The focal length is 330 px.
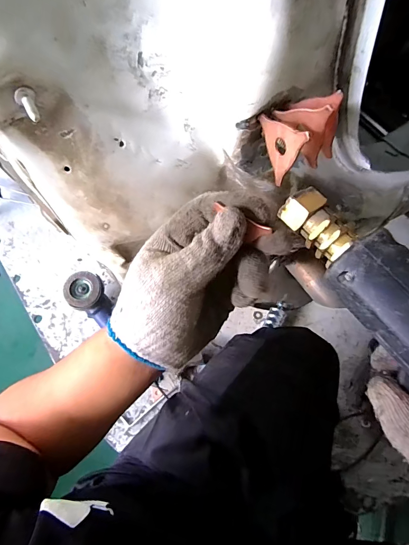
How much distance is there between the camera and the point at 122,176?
26.7cm

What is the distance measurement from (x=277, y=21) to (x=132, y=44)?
107mm

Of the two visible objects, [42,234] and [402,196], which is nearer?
[402,196]

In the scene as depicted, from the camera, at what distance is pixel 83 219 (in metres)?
0.294

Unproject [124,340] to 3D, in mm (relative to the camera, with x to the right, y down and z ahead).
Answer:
(-61, 52, 247)

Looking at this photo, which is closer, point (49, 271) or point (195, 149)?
point (195, 149)

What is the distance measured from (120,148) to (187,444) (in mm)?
413

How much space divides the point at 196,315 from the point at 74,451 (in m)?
0.229

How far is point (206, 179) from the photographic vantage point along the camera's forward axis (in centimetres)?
29.2

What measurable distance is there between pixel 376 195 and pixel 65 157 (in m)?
0.281

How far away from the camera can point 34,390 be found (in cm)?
31.9

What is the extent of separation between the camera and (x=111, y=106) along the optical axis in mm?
244

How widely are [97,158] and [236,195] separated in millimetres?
113

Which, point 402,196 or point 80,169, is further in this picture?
point 402,196

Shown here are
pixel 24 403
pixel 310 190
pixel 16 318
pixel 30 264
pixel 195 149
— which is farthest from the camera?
pixel 16 318

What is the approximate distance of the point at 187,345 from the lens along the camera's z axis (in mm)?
252

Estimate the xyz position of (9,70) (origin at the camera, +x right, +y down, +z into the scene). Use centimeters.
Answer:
(-11.9, -12.3, 19.8)

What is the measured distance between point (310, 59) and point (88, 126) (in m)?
0.155

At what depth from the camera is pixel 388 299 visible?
15.5 cm

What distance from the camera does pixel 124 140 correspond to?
0.256 meters

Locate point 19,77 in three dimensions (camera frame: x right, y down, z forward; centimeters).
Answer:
(-11.6, -12.2, 20.5)

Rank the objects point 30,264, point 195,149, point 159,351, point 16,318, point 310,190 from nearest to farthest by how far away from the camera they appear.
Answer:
point 310,190
point 159,351
point 195,149
point 30,264
point 16,318

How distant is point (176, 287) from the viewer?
226 millimetres
